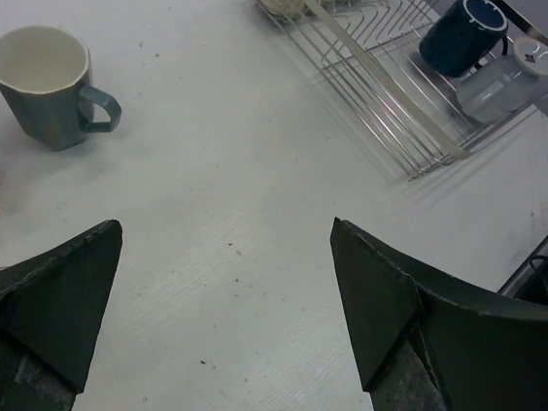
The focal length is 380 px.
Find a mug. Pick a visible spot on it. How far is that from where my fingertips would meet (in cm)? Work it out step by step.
Where the fingertips would meet: pixel (222, 243), depth ~ 14.8 cm
Mug: pixel (37, 63), depth ~ 33.0 cm
Ahead = object depth - fingertip depth = 33.0 - 14.8 = 18.2 cm
Right of the fingertips ~ -17.3 cm
Down from the fingertips ~ -12.8 cm
Distance = sqrt(ahead**2 + right**2 + down**2) = sqrt(18.2**2 + (-17.3)**2 + (-12.8)**2) = 28.2 cm
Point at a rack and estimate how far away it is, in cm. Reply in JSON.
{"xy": [350, 42], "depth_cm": 43.8}
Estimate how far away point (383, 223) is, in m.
0.464
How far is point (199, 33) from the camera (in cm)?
54.0
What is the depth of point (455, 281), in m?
0.084
